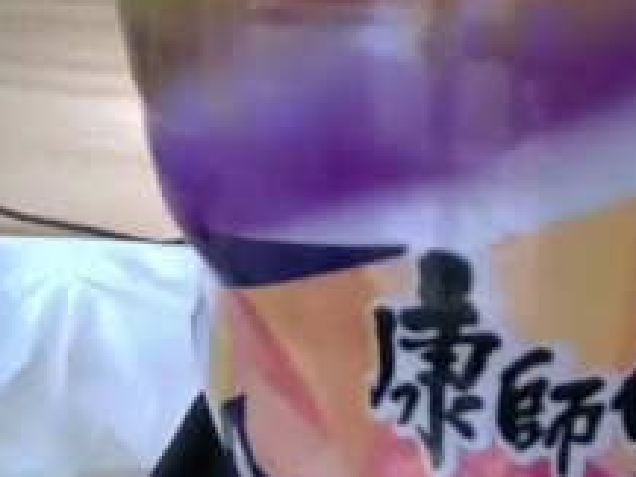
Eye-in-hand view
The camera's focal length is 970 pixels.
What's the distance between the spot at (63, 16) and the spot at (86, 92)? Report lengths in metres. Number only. 0.032
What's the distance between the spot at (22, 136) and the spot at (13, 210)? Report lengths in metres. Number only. 0.041
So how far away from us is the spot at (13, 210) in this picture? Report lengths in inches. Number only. 19.2
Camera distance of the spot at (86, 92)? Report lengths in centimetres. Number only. 44.0
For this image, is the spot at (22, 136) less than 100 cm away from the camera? yes
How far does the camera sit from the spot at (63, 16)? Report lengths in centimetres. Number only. 42.6
